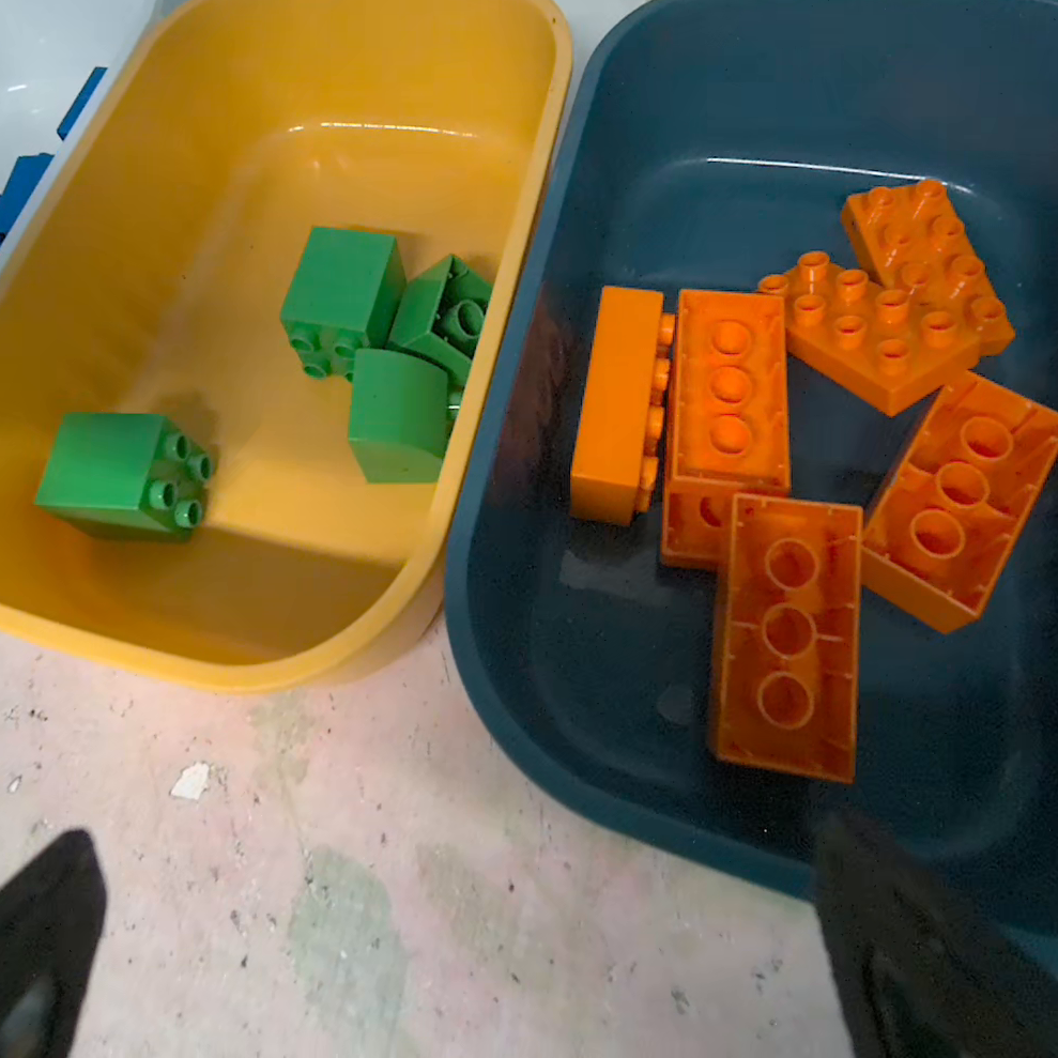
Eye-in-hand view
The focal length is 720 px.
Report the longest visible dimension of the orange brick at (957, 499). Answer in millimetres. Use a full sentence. The actual length of the orange brick at (957, 499) is close to 68 millimeters.
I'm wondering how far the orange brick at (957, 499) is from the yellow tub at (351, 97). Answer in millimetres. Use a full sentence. Going straight from the yellow tub at (351, 97) to the orange brick at (957, 499) covers 264 millimeters.
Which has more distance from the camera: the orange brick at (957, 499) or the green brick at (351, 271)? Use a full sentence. Seen from the camera, of the green brick at (351, 271) and the orange brick at (957, 499) the further one is the green brick.
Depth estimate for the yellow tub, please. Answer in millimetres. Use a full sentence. The yellow tub appears at a camera distance of 312 millimeters.
